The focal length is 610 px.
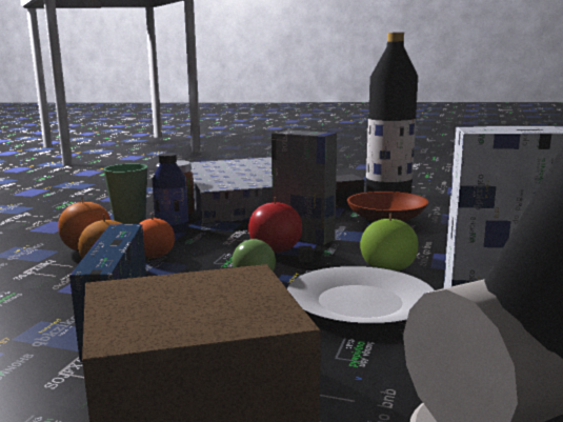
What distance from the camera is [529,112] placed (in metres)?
2.630

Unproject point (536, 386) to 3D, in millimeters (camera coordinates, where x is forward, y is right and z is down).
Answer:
(357, 143, 100)

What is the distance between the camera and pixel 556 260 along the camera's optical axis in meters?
0.338

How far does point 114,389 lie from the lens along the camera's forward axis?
429 mm

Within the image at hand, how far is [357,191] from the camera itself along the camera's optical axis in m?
1.198

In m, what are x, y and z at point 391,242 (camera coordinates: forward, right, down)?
(0.803, 0.141, 0.041)

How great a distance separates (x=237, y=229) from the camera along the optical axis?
1.037 meters

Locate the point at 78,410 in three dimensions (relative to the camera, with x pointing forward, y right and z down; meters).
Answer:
(0.511, -0.175, 0.173)

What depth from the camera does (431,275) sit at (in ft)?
2.715

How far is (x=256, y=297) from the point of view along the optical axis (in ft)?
1.723

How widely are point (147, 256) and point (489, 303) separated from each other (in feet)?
1.984

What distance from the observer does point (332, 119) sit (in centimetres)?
254.6

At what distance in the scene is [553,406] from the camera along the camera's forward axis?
372 mm
